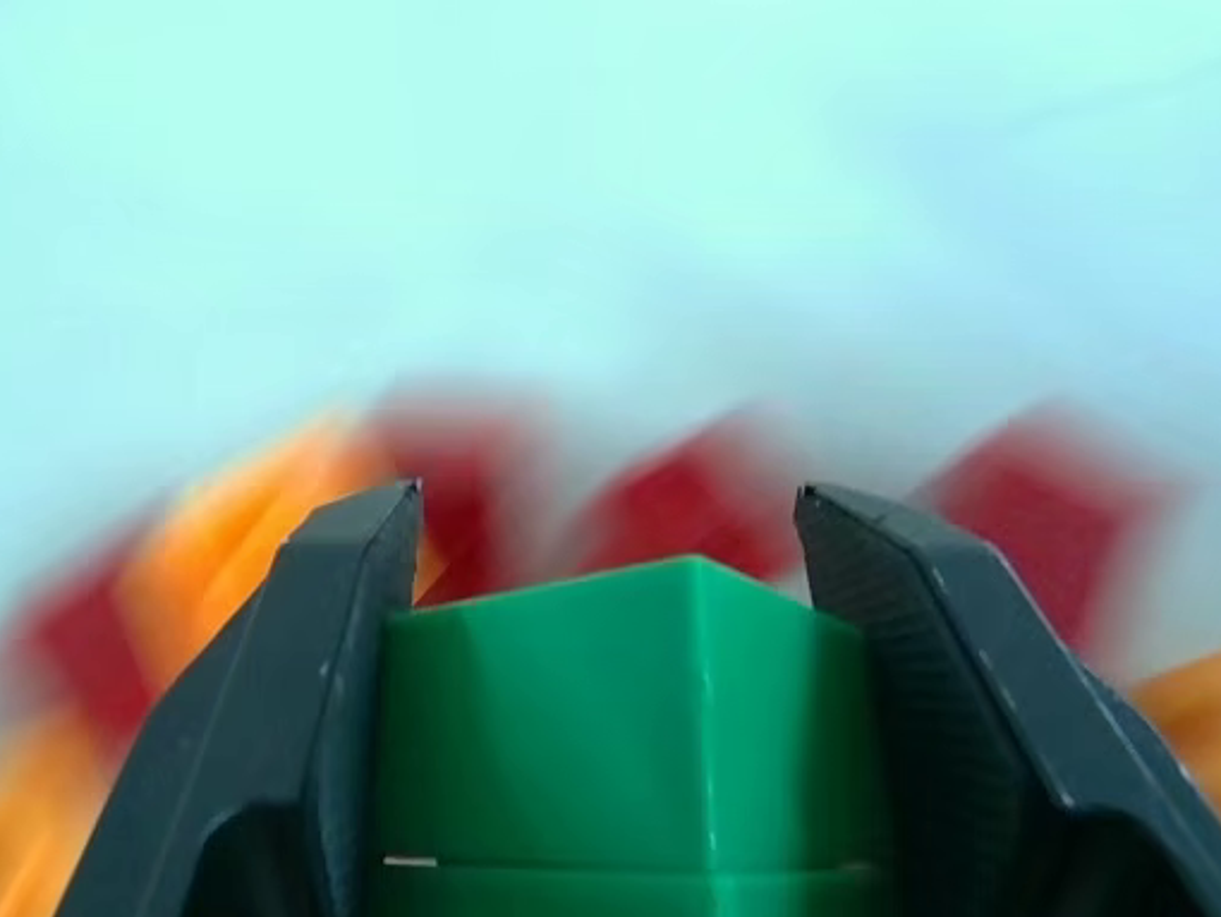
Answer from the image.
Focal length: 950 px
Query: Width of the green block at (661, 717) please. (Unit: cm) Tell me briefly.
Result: 2.0 cm wide.
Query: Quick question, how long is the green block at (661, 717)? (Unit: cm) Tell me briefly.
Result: 3.9 cm end to end.
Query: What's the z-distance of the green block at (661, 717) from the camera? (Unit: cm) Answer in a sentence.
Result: The camera is 6.4 cm from the green block at (661, 717).
